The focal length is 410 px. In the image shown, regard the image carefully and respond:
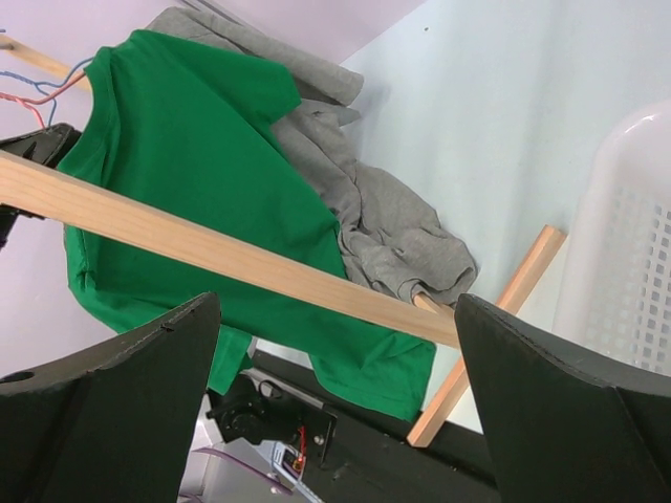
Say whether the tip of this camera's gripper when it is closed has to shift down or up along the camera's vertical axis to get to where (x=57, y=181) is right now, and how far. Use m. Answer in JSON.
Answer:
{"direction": "up", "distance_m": 0.056}

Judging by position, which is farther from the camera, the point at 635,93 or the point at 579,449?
the point at 635,93

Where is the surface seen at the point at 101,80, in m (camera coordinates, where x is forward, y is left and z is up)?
(0.458, 0.270, 0.197)

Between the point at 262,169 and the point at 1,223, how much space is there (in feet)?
1.000

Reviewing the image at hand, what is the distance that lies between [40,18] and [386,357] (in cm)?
86.0

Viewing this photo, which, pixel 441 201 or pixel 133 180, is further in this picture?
pixel 441 201

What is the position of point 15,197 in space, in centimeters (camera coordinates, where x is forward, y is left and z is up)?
(21.1, 17.0, 3.0)

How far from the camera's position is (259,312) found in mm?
458

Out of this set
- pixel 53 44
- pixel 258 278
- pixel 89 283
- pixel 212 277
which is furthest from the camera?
pixel 53 44

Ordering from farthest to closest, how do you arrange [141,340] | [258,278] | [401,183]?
[401,183], [258,278], [141,340]

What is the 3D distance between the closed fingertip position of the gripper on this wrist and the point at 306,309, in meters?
0.355

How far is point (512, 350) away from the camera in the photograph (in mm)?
102

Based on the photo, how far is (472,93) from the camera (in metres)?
0.575

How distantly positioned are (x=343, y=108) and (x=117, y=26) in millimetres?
494

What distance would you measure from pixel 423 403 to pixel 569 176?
0.971ft

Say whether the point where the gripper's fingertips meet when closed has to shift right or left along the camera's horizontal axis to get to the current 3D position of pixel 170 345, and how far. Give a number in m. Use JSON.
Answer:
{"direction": "left", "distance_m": 0.044}

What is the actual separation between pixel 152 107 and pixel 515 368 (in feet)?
1.717

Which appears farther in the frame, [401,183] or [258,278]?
[401,183]

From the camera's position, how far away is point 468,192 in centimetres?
52.4

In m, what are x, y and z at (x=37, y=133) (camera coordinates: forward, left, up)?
(0.405, 0.303, 0.121)

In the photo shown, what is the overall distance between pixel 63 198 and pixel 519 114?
48.0 centimetres

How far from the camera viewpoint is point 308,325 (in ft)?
1.619

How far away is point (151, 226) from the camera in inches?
9.58

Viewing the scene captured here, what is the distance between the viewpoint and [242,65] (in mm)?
603

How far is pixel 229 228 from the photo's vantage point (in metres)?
0.535

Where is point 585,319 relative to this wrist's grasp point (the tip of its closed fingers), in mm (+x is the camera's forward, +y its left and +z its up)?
(119, -163, -26)

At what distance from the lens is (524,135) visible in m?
0.478
